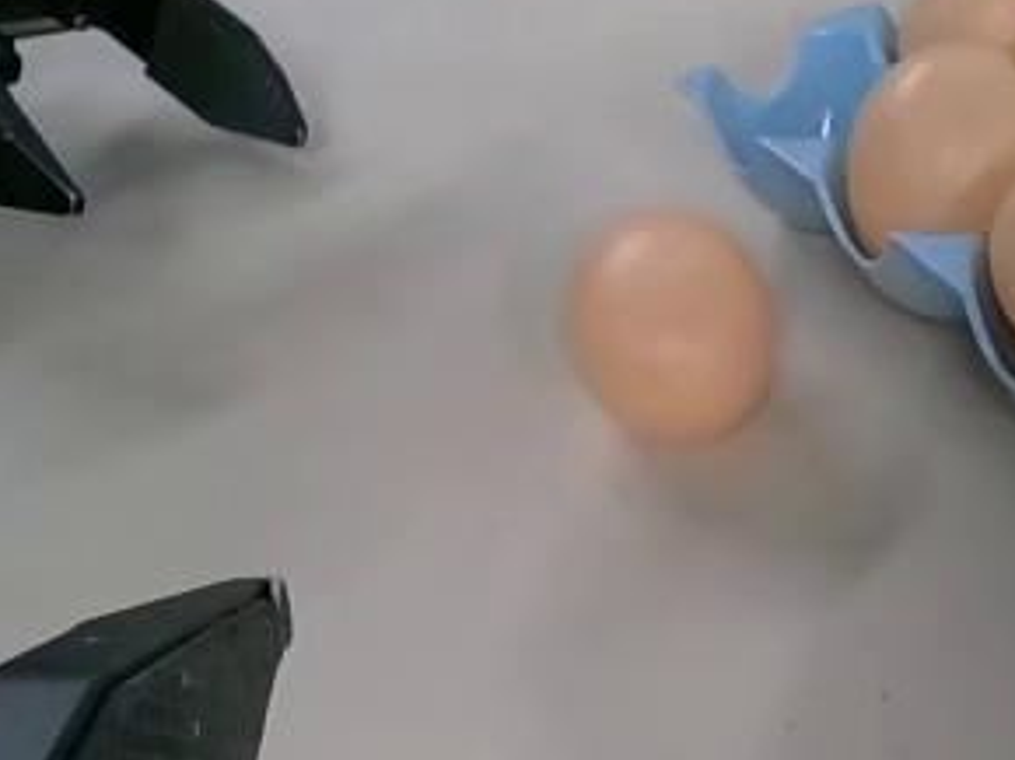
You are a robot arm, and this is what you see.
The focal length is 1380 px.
open gripper how much for the egg? No need to be exact.
39 mm.
the depth at the carton? No need to be exact.
320 mm.
Tell me how far into the scene the egg sits, measured from the camera. No need to be exact.
254 mm.
